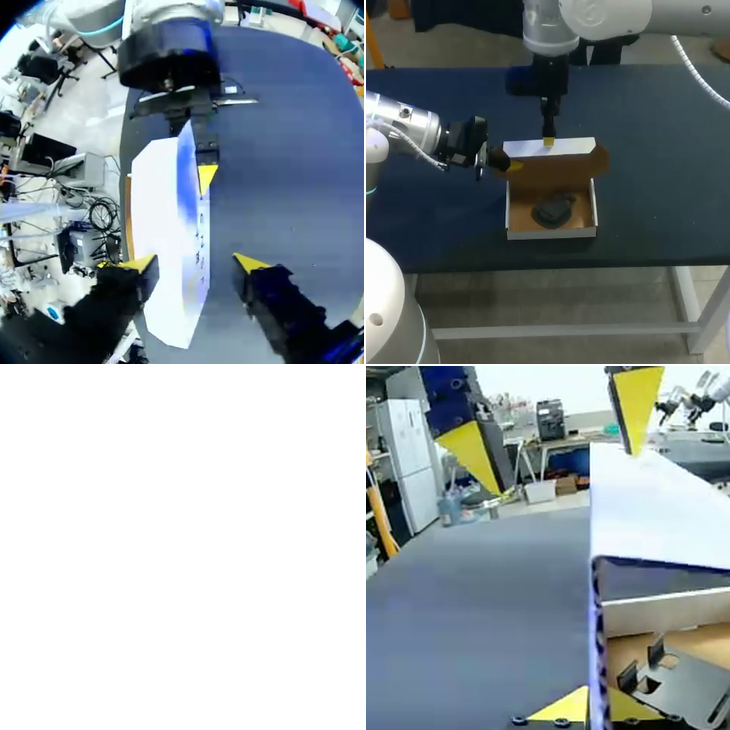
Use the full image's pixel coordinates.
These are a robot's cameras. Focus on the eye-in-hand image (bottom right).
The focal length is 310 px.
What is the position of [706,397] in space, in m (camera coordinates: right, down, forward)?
(0.702, -0.738, 1.172)

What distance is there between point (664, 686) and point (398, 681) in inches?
10.14

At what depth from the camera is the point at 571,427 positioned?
177.55 inches

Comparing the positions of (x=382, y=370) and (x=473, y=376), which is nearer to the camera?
(x=473, y=376)

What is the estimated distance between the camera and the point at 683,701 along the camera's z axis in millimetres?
165

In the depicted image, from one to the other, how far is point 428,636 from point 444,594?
10.0cm

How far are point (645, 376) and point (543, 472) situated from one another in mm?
4406

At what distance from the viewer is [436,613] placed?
1.252 feet

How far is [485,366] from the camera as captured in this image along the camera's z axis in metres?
4.37

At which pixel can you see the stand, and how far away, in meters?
[690,696], 0.167 meters

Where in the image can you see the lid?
(675, 516)

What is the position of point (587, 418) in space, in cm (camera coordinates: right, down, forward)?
(54.9, -201.6, 441.6)

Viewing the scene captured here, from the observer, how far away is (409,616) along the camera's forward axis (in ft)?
1.29

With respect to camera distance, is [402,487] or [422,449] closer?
[402,487]

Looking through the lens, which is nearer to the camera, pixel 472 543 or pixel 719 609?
pixel 719 609

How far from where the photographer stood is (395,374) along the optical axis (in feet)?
13.29

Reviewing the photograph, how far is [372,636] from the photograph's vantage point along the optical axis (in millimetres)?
361

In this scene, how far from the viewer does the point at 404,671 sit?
28.4 centimetres

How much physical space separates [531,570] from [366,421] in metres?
4.27
